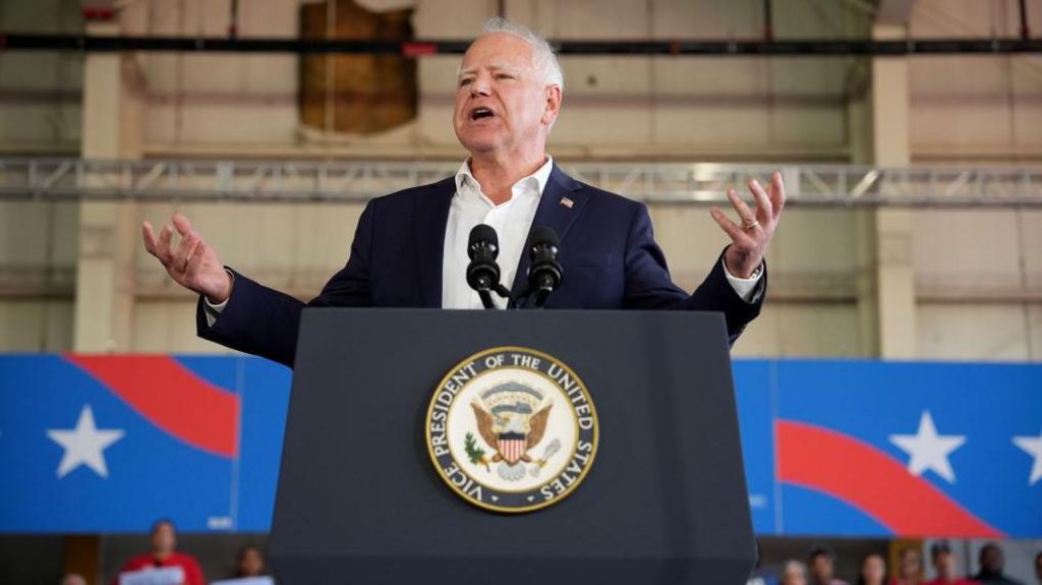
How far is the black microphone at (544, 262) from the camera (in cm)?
152.9
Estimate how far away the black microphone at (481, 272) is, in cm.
153.2
